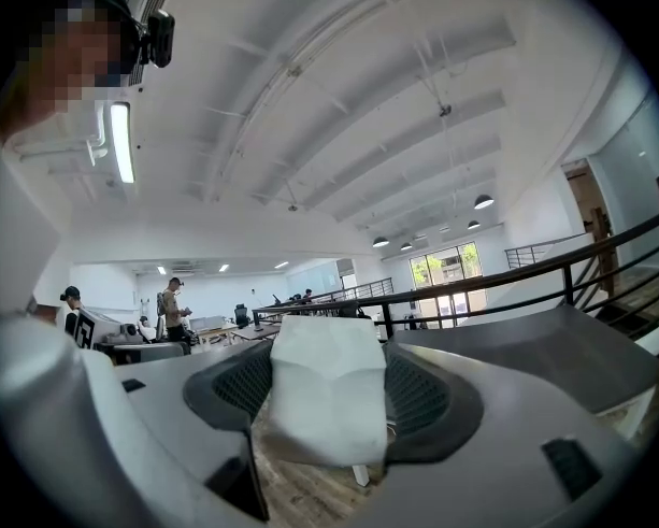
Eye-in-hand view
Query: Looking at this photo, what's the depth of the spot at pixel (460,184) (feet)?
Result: 14.2 ft
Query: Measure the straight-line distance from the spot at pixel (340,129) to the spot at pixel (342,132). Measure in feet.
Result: 0.2 ft
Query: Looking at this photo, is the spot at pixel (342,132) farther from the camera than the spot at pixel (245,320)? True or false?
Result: False
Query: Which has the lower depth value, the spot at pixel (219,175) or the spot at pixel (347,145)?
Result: The spot at pixel (219,175)
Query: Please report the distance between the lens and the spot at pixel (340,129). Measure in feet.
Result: 7.6 ft
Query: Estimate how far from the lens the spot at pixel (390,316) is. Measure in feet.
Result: 4.5 ft
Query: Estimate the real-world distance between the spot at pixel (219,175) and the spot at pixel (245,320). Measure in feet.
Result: 16.4 ft
